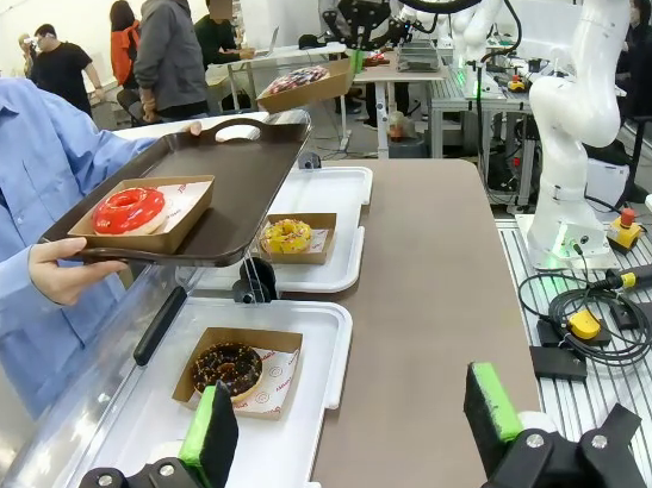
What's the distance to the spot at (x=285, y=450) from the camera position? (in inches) Approximately 17.5 inches
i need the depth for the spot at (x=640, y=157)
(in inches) Approximately 122.0 inches
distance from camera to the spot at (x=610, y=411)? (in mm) Approximately 564 millimetres
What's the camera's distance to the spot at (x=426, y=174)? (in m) Approximately 1.017 metres
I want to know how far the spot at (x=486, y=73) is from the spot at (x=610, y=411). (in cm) Approximately 257.3 centimetres
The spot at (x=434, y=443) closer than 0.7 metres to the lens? Yes
